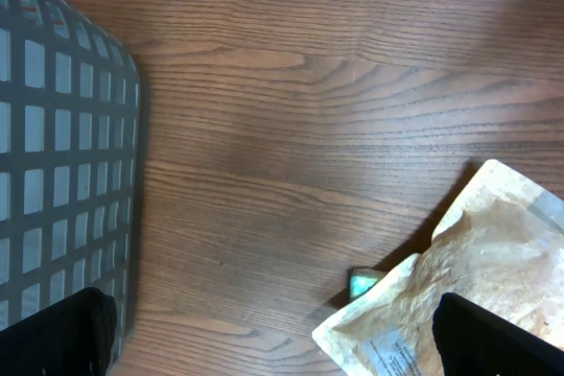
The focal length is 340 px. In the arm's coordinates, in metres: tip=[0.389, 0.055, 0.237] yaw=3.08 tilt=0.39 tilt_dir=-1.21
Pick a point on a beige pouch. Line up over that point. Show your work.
Beige pouch: pixel (507, 257)
Going straight down, the gripper lands at: (311, 199)
Offset right in the picture ≈ 0.141 m
Offset up in the picture ≈ -0.027 m
Picture right, in the arm's axes = (cos(yaw), sin(yaw)) = (cos(3.08), sin(3.08)) = (-0.998, 0.062)
Picture up, in the arm's axes = (-sin(yaw), cos(yaw)) = (-0.062, -0.998)
Move = offset right × picture right + offset up × picture up = 0.141 × (-0.998, 0.062) + (-0.027) × (-0.062, -0.998) = (-0.139, 0.036) m
New position = tip + move = (0.389, 0.055) + (-0.139, 0.036) = (0.250, 0.091) m
Distance to move = √((-0.139)² + 0.036²) = 0.144 m
Lined up before moving (within 0.02 m)? 0.144 ≥ 0.02, so no
